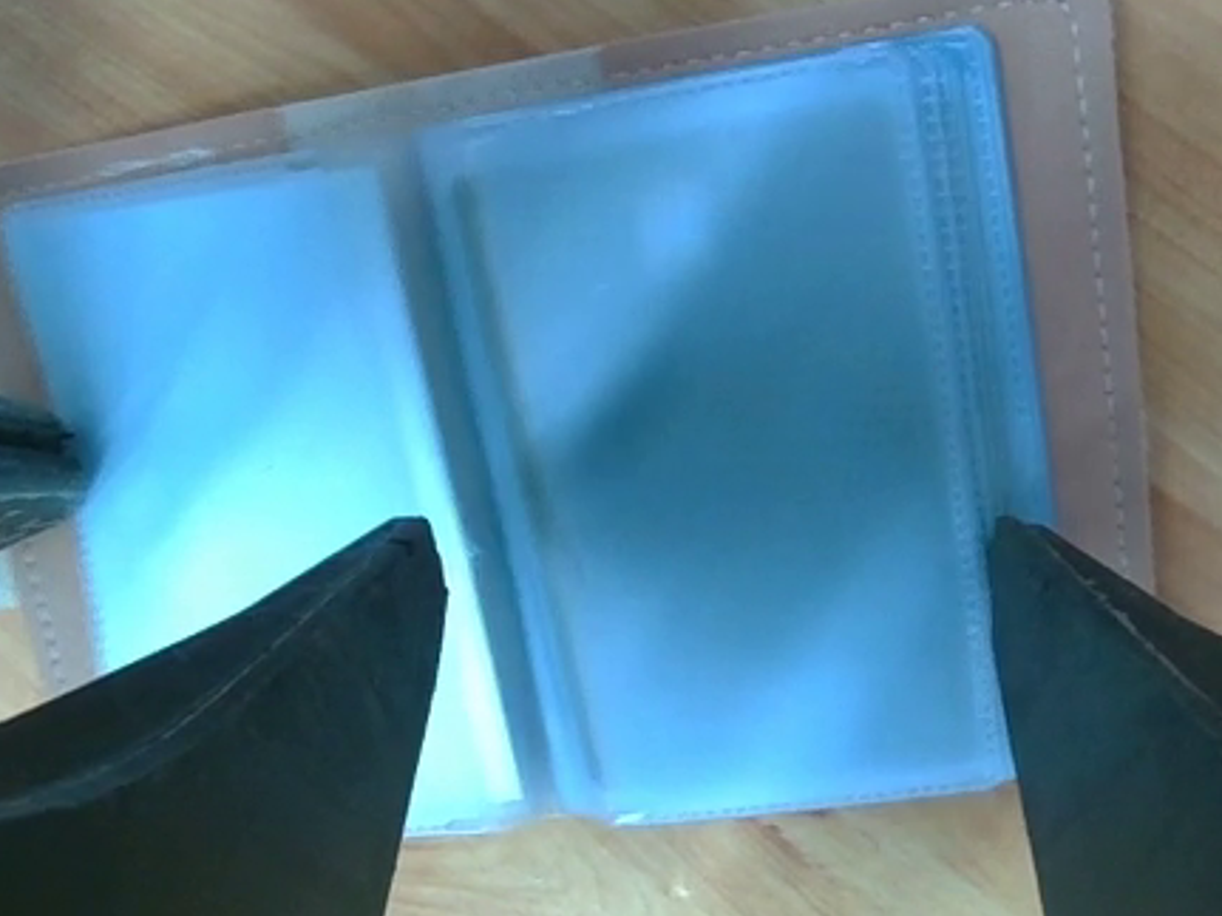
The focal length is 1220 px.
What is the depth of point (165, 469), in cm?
17.0
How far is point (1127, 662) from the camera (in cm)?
9.9
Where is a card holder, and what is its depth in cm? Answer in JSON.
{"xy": [650, 319], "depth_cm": 14.7}
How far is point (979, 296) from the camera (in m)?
0.145
